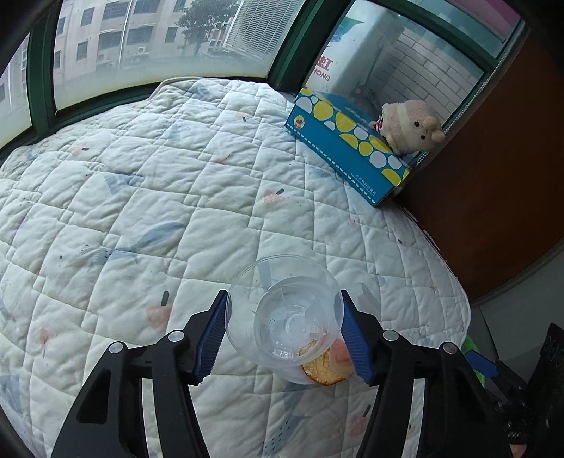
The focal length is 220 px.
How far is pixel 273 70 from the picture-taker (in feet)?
1.591

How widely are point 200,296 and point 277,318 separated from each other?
0.080 m

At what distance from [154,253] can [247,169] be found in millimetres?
161

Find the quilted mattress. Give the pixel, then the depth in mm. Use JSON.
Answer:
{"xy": [176, 211], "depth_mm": 201}

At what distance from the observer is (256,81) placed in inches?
18.96

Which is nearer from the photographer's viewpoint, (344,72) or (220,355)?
(220,355)

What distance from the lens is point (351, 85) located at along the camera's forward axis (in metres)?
0.685

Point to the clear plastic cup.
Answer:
(284, 310)

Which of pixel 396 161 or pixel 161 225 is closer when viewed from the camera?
pixel 161 225

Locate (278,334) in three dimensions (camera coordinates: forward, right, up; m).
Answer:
(0.118, -0.002, -0.055)

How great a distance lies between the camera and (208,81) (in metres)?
0.348

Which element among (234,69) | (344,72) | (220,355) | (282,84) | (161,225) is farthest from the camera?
(344,72)

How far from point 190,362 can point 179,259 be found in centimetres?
13.3

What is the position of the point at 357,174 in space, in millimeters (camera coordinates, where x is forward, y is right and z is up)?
(319, 121, 104)

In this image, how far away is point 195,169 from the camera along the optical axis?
0.240 m

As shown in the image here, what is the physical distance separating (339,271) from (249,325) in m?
0.147

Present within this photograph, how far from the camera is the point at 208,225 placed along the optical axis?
20.7 centimetres

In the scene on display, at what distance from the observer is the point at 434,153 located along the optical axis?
30.5cm

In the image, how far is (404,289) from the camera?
261 millimetres
